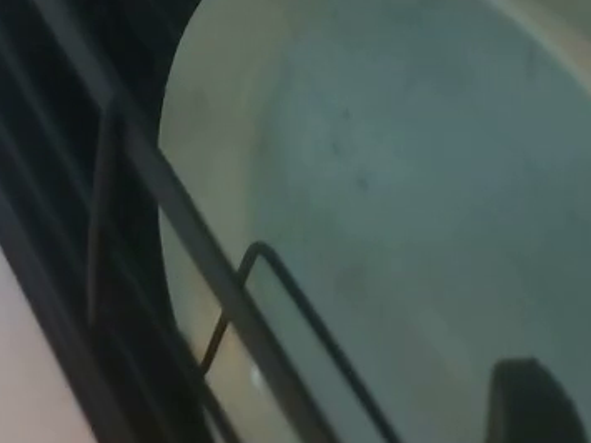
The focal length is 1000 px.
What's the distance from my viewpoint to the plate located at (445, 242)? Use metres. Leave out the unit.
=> 0.207
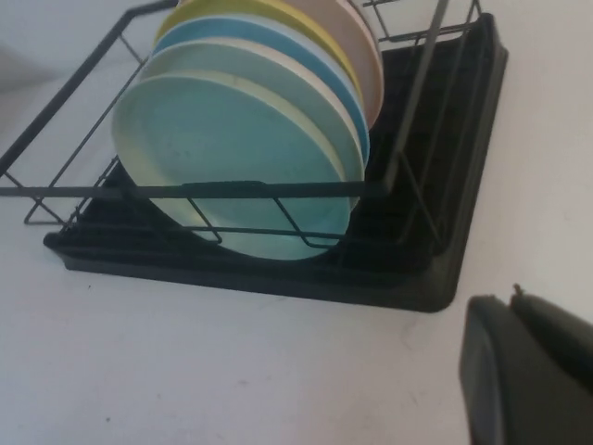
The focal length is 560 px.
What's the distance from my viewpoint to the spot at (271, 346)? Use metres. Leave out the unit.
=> 0.439
